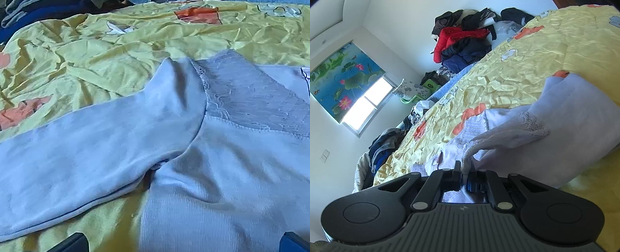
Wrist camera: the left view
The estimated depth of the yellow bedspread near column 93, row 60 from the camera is 37.9 centimetres.
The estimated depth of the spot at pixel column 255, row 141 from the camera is 20.9 centimetres.
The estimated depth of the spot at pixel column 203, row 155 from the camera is 20.0 centimetres.
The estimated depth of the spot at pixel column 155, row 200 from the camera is 16.9 centimetres.
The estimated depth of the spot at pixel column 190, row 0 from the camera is 72.7 centimetres.
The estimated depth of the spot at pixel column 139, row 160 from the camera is 19.4 centimetres.
